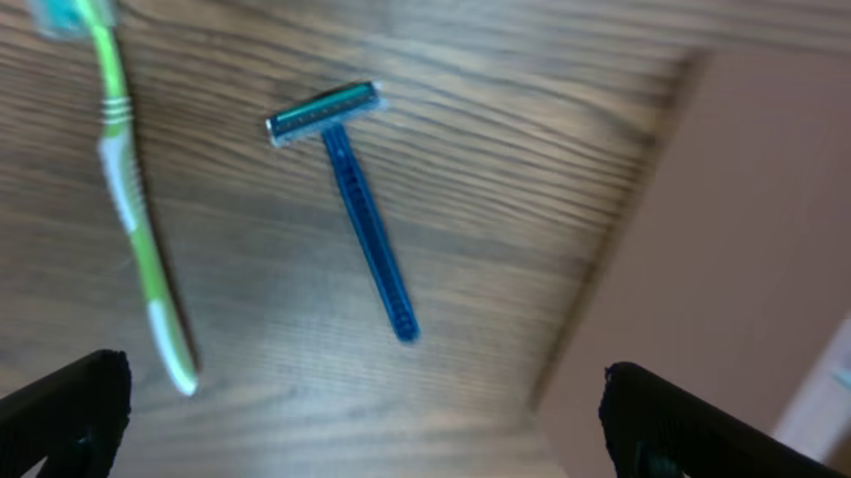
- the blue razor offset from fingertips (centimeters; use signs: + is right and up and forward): -1.6, 2.0, 11.0
